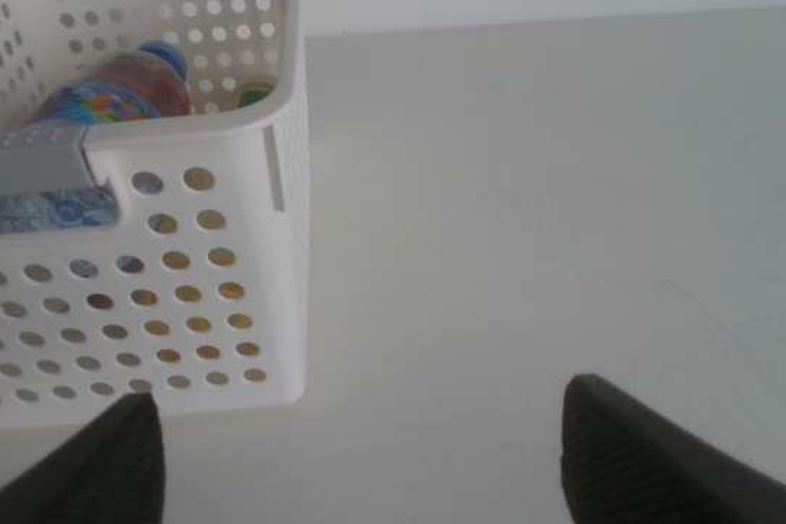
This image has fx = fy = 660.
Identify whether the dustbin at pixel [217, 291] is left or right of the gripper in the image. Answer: left
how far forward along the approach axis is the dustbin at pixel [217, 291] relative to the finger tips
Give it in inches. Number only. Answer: 4.8
